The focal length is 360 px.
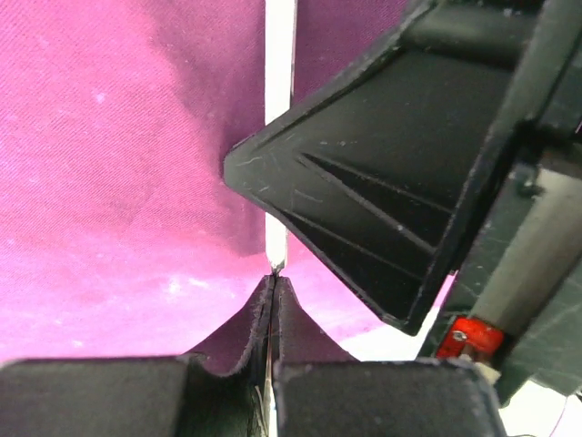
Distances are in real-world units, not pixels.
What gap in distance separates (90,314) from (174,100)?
12.8cm

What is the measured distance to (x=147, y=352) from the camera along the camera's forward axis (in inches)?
8.78

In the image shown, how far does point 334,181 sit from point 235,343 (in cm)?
4.7

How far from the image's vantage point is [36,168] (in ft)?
0.38

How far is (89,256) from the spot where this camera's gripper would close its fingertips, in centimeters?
8.0

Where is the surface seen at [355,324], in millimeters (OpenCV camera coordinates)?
(46, 80, 277)

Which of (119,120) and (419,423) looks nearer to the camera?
(419,423)

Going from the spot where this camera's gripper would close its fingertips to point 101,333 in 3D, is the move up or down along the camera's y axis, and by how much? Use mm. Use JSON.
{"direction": "down", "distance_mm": 37}

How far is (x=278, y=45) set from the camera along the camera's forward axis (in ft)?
0.34

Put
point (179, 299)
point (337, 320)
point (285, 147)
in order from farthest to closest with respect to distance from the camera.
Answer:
1. point (337, 320)
2. point (179, 299)
3. point (285, 147)

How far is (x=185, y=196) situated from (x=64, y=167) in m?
0.04

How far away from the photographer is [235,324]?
0.09m

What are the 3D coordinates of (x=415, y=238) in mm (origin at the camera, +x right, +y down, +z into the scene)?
(26, 4, 77)

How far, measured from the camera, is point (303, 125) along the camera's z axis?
9.3 centimetres

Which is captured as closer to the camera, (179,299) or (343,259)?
(343,259)

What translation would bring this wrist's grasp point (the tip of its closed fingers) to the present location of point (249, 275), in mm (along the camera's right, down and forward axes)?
(-17, 4, 41)

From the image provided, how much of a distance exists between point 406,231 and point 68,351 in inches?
8.15

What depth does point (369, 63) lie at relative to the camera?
6.9 cm

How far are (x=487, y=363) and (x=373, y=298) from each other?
0.096ft

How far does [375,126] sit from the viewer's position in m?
0.08

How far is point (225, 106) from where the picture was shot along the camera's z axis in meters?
0.12

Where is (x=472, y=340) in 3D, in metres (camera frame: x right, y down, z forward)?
(0.033, 0.022, 0.066)

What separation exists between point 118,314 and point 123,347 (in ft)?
0.12

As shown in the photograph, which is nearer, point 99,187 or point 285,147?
point 285,147

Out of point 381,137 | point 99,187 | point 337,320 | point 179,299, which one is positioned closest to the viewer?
point 381,137

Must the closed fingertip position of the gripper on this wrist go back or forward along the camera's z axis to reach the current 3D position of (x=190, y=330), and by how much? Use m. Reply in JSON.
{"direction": "forward", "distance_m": 0.068}

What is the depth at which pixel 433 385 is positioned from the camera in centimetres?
3.2
